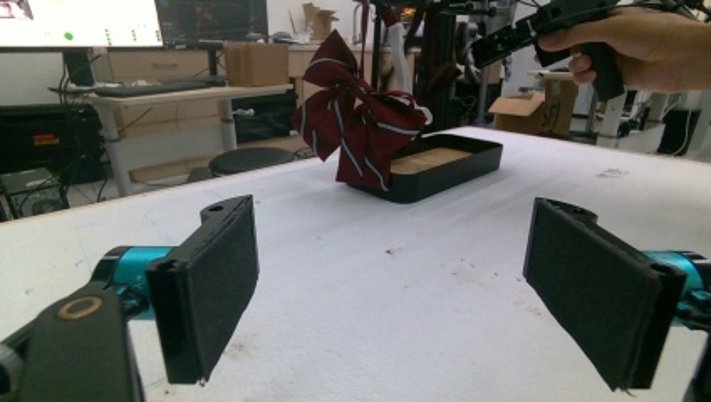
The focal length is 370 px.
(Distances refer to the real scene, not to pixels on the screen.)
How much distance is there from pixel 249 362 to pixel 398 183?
22.2 centimetres

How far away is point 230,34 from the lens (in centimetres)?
178.1

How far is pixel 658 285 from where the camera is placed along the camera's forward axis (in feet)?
0.200

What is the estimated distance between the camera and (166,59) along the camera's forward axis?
2.205 metres

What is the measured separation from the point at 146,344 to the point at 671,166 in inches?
24.35

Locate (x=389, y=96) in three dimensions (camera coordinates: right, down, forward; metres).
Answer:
(0.031, -0.096, 0.333)

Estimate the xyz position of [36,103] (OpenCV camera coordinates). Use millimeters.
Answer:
(-2011, -618, 2271)

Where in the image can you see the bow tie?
(361, 126)

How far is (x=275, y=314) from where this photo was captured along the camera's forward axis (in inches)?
8.12

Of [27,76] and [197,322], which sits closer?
[197,322]

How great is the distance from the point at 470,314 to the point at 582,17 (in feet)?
0.972

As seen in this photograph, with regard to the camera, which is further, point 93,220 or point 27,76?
point 27,76

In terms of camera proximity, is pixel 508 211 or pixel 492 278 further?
pixel 508 211

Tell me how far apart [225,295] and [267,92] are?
5.251 ft

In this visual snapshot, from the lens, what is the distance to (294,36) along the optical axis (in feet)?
9.309

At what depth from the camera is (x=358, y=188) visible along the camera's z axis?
39.6 centimetres

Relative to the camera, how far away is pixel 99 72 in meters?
2.070

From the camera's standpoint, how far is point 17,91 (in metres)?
2.226
